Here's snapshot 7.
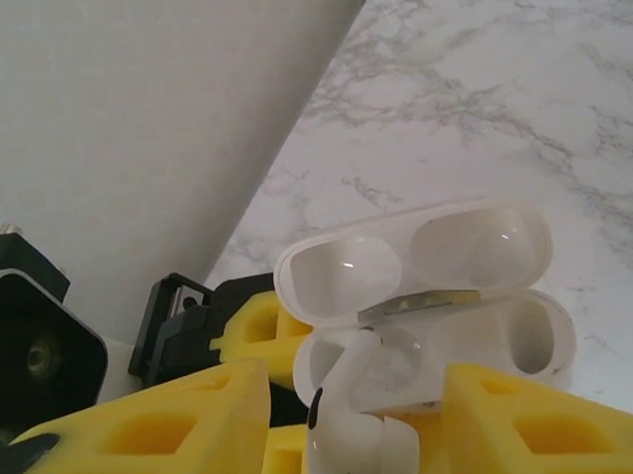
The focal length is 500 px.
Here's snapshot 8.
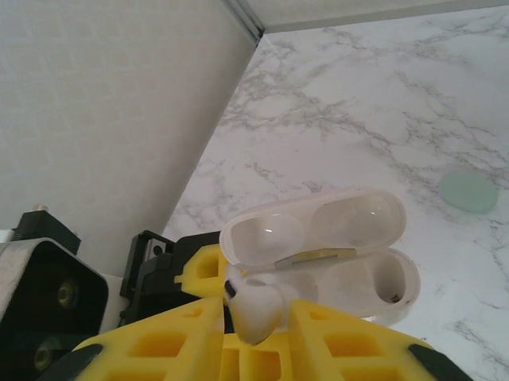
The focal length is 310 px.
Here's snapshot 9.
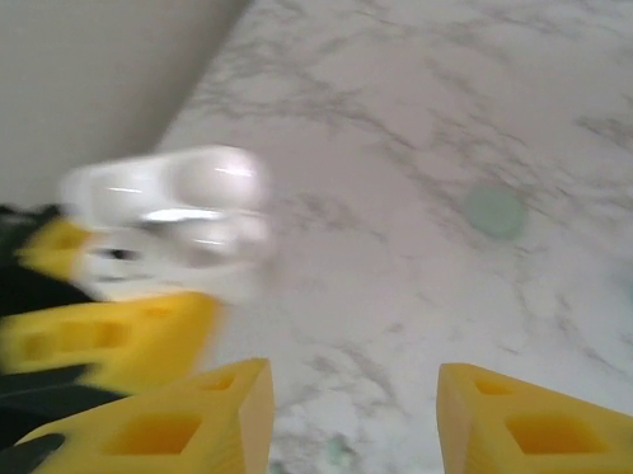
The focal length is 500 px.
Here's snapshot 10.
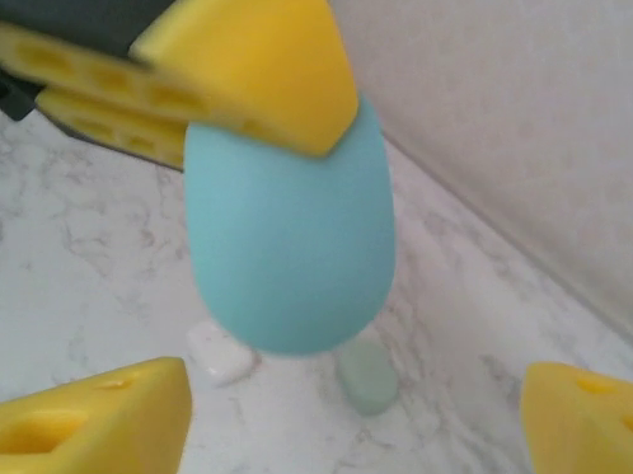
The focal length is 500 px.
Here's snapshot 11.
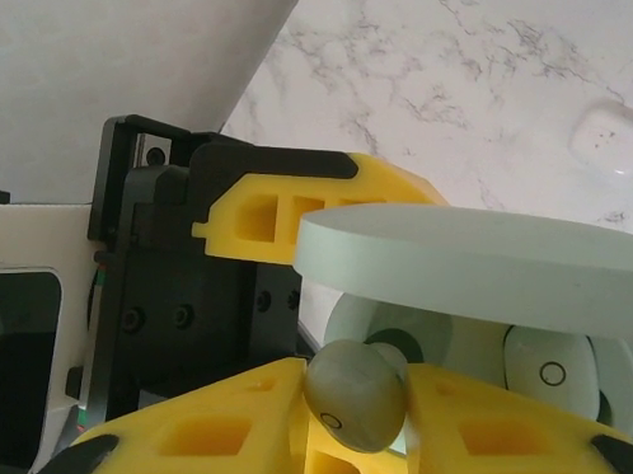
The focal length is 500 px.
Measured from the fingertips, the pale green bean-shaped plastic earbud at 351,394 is 11 mm away.
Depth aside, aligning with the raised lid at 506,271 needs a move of 17 mm right and 40 mm up.
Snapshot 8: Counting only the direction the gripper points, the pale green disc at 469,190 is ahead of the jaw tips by 277 mm.
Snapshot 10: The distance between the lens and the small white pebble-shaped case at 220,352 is 393 mm.
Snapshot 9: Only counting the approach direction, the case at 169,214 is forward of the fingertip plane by 67 mm.
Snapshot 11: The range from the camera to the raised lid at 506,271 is 57 mm.
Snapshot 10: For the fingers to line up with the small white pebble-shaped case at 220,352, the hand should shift 107 mm left.
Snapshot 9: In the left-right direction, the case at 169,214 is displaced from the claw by 57 mm left.
